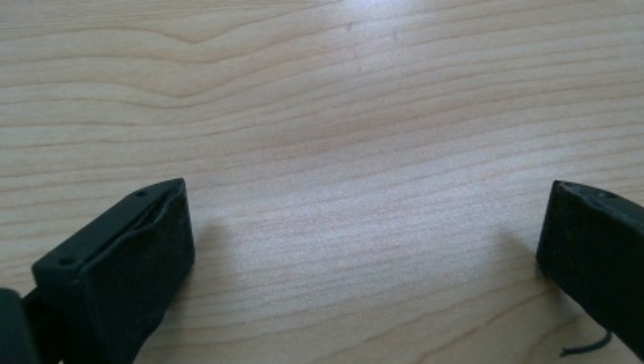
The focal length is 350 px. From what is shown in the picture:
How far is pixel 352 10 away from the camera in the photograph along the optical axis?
13.5cm

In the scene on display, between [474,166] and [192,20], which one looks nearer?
[474,166]

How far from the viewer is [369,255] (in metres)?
0.099

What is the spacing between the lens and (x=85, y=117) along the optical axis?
0.120m

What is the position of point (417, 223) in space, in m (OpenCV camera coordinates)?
(0.028, 0.012, 0.102)

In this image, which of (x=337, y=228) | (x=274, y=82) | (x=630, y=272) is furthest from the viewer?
(x=274, y=82)

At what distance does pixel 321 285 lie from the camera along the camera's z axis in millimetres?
97

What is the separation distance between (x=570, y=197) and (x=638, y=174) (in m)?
0.054

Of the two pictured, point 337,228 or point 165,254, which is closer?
point 165,254

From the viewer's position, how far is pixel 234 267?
0.100 m

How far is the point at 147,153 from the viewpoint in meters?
0.114

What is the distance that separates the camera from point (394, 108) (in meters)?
0.118

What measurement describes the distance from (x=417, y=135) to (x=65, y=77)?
0.408ft

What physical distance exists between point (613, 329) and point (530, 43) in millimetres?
102

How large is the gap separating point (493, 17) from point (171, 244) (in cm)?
13.6

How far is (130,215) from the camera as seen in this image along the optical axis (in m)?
0.069

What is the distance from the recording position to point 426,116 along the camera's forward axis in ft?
0.381

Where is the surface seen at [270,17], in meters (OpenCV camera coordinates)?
(-0.019, -0.063, 0.135)

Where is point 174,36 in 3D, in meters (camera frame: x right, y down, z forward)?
(-0.055, -0.054, 0.133)

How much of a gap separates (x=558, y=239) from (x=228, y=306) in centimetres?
8.3

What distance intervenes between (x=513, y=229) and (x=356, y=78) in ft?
0.228

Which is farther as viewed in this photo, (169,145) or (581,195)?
(169,145)

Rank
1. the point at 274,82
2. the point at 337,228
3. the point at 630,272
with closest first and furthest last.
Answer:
1. the point at 630,272
2. the point at 337,228
3. the point at 274,82
